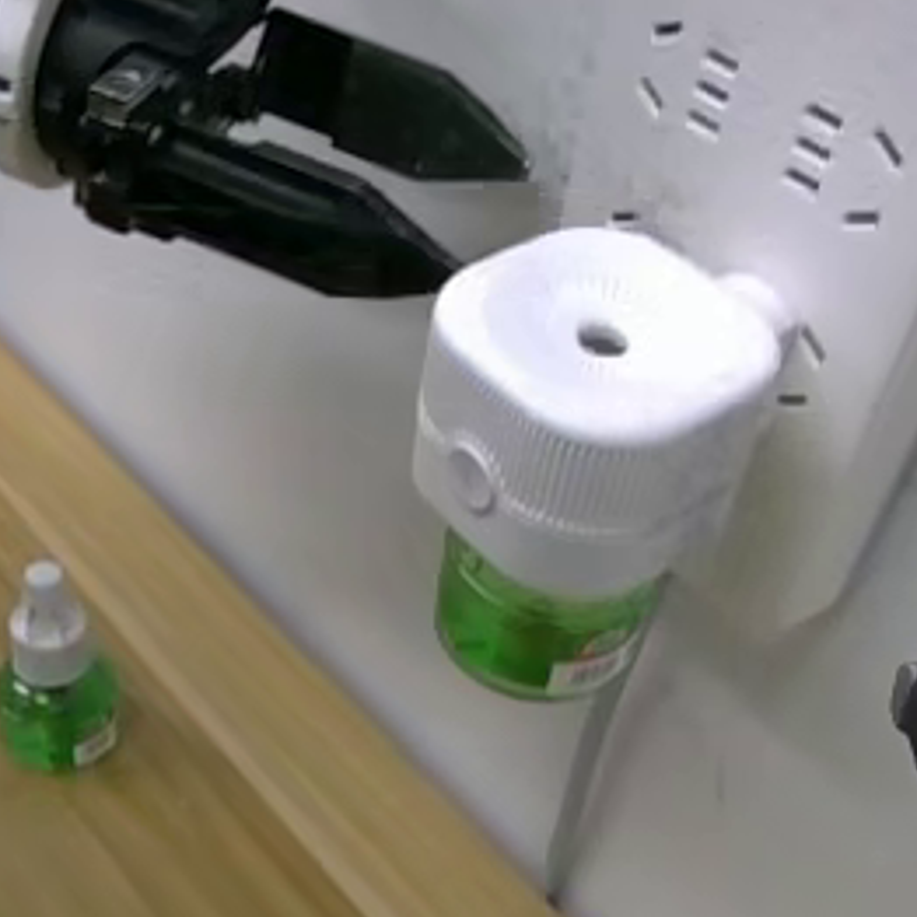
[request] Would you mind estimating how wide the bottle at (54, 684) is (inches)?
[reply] That'd be about 1.4 in.
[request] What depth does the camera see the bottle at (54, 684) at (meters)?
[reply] The bottle at (54, 684) sits about 0.461 m away.
